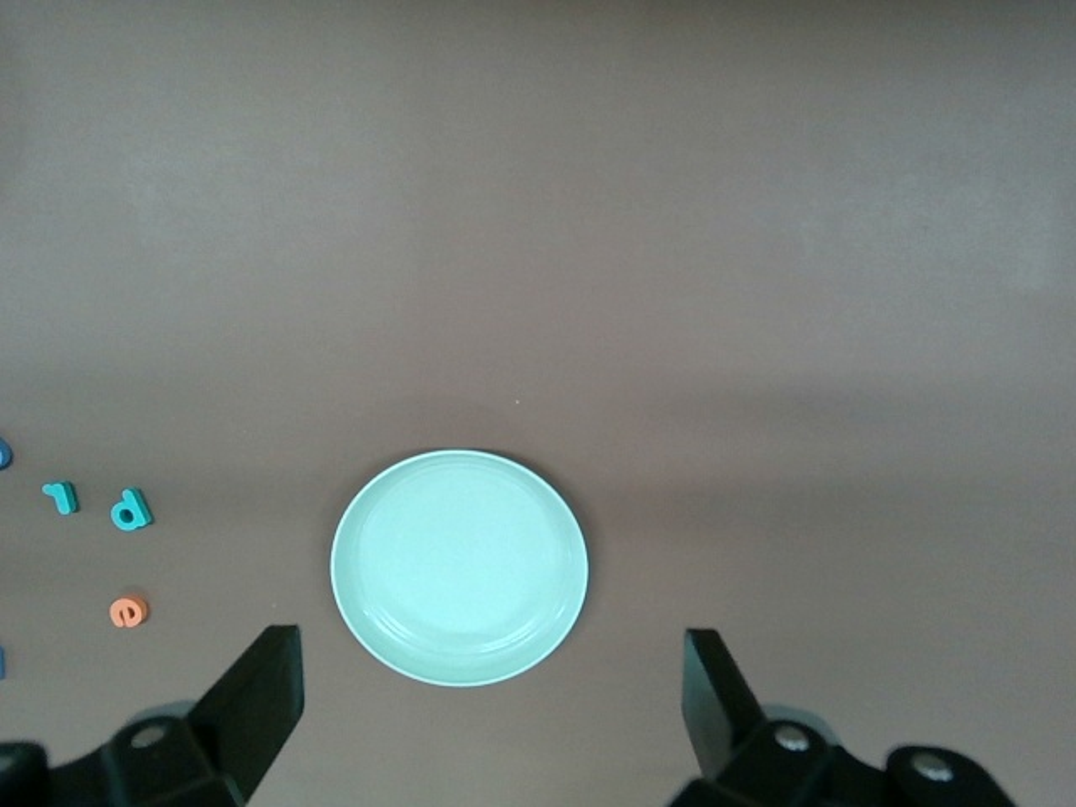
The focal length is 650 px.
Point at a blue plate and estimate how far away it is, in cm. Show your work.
Location: (458, 564)
Edges: (332, 568), (587, 568)
Apparent span = 587 - 332 = 255 px
True span ≈ 19.8 cm
Distance from the camera = focal length × true span / apparent span = 650 × 19.8 / 255 = 50.5 cm
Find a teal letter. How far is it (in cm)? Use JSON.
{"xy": [131, 513], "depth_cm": 51.0}
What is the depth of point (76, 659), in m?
0.541
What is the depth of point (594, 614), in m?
0.538
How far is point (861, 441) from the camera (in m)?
0.511
